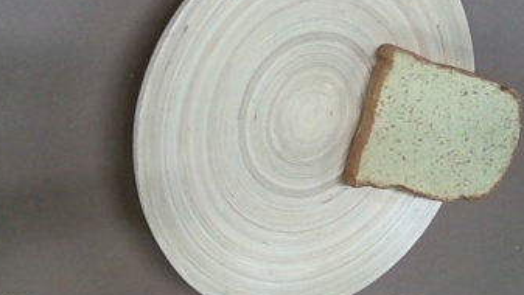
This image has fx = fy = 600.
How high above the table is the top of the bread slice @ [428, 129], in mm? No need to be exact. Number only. 60
